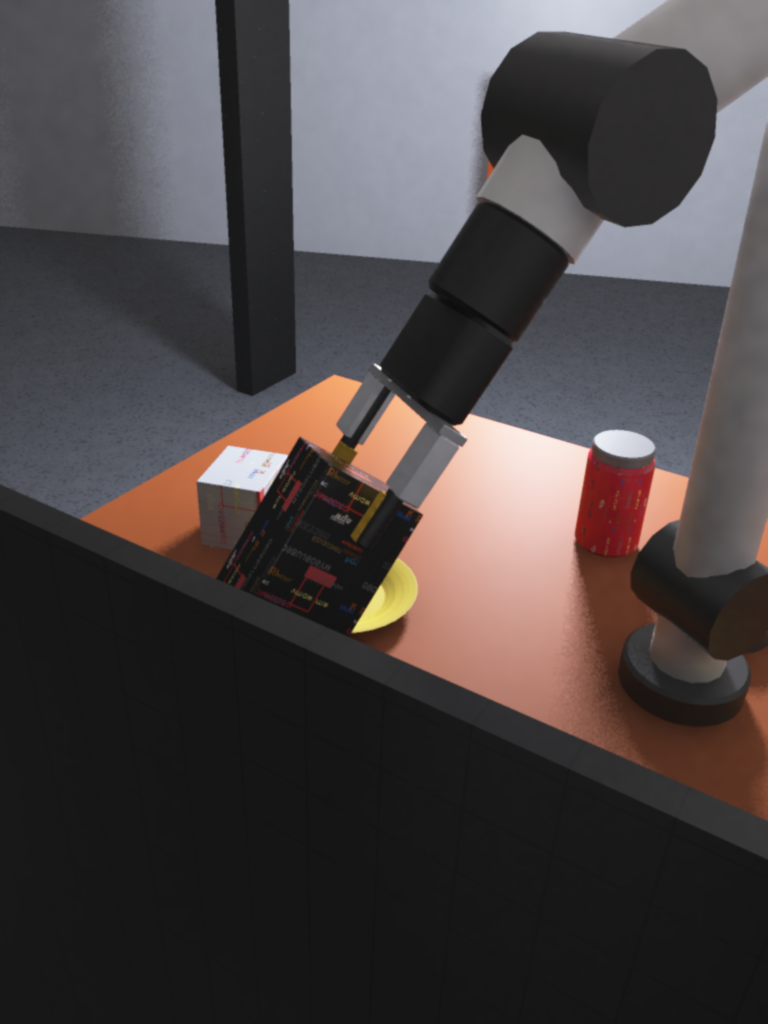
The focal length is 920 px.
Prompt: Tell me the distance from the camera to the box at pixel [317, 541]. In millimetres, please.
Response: 556 mm

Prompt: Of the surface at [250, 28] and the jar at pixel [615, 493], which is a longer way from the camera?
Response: the surface at [250, 28]

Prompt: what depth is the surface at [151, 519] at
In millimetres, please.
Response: 1138 mm

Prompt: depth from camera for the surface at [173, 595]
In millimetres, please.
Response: 512 mm

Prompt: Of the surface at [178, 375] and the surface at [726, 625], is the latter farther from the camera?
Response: no

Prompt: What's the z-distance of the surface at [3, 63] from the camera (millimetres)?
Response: 4317 mm

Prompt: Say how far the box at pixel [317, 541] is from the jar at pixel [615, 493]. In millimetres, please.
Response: 579 mm

